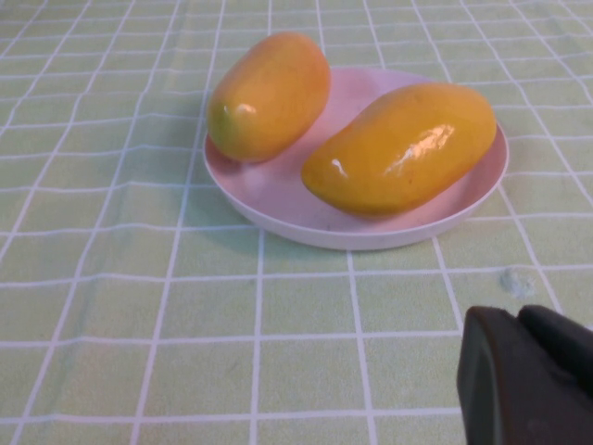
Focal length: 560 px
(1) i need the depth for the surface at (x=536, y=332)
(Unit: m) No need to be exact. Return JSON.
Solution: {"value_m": 0.10}
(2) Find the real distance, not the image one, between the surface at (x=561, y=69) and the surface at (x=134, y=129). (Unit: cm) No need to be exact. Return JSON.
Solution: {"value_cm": 34}
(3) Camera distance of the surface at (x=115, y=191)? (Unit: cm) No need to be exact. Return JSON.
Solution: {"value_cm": 35}
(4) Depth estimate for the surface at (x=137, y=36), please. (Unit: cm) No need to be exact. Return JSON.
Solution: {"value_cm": 53}
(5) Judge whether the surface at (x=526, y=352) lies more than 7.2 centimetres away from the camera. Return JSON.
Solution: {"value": true}
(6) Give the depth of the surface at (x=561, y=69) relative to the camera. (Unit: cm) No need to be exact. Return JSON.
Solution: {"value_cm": 45}
